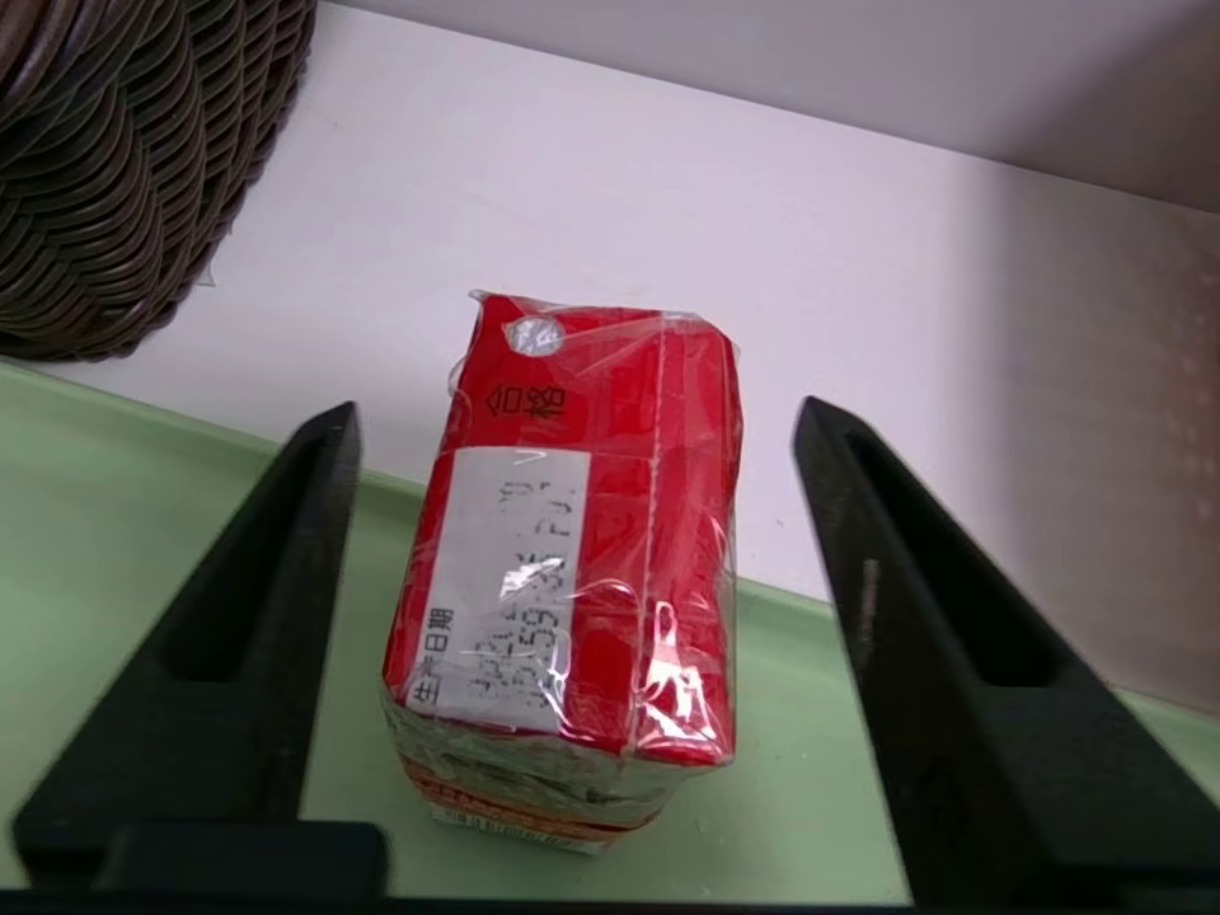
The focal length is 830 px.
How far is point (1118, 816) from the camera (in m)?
0.062
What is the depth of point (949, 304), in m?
0.222
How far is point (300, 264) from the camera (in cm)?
21.6
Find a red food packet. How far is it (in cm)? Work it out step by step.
Pixel: (562, 637)
Opposite edges: (410, 559), (732, 592)
Apparent size = sqrt((732 - 410)^2 + (592 - 559)^2) = 324 px
True size ≈ 3.0 cm
Depth = focal length * true size / apparent size = 830 * 3.0 / 324 = 7.7 cm
